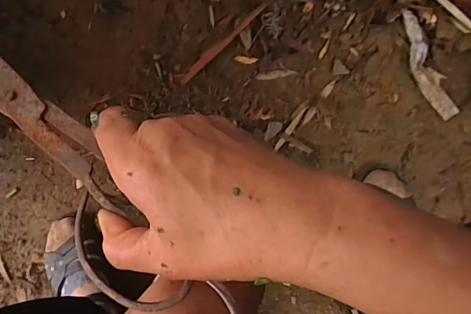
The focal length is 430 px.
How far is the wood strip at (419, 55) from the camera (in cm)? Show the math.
Endpoints: (401, 13), (449, 120)
Real size ≈ 18.1 cm
Size in the image = sqrt((449 - 401)^2 + (120 - 13)^2) = 117 px
Distance from the camera = focal length * real size / size in the image = 430 * 18.1 / 117 = 66.5 cm
